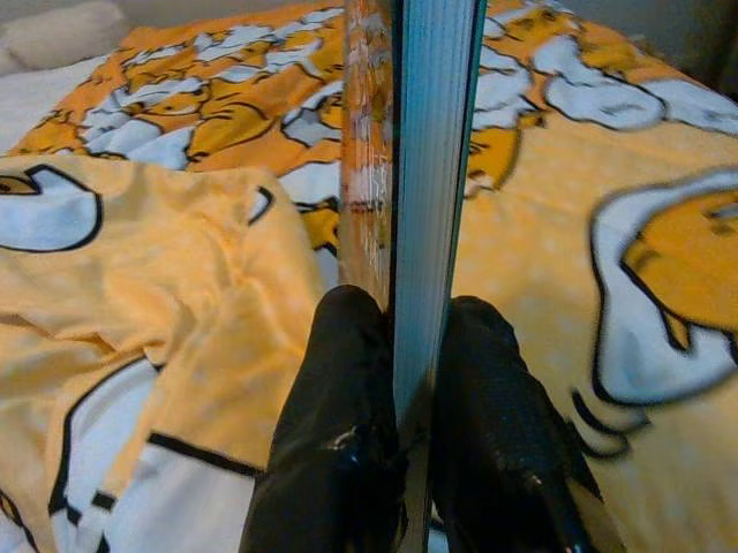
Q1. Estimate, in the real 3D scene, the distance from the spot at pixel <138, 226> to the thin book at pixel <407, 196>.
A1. My estimate is 394mm.

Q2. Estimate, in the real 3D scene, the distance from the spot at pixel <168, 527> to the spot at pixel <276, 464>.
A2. My estimate is 193mm.

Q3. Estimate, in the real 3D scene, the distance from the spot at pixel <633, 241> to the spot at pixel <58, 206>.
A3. My estimate is 448mm.

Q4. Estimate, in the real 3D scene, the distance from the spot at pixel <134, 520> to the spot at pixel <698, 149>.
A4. My estimate is 474mm.

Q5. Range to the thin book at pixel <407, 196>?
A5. Somewhere near 67mm.

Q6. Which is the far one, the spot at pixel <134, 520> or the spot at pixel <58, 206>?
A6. the spot at pixel <58, 206>

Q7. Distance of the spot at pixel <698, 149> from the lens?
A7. Approximately 392mm.

